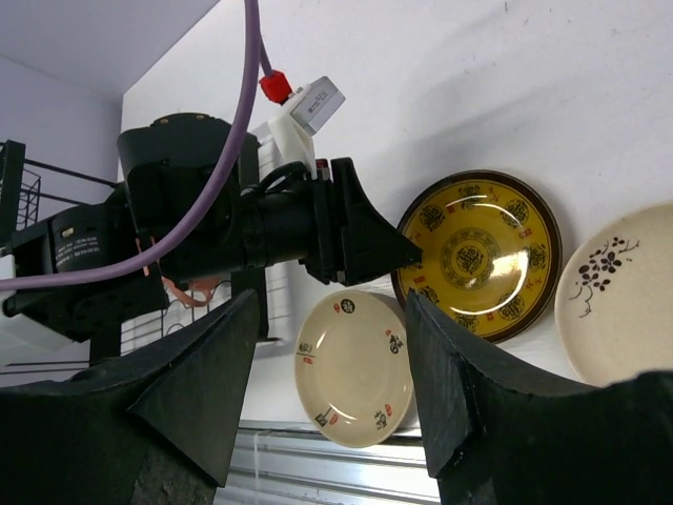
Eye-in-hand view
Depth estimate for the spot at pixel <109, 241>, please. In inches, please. Approx. 9.8 inches.
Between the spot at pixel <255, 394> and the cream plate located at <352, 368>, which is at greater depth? The spot at pixel <255, 394>.
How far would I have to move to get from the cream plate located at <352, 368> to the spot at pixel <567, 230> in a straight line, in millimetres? Approx. 237 millimetres.
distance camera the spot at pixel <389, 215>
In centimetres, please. Approx. 42.5 centimetres.
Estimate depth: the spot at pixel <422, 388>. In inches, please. Approx. 4.4 inches.
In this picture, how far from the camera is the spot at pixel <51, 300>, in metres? Approx. 0.237 metres.
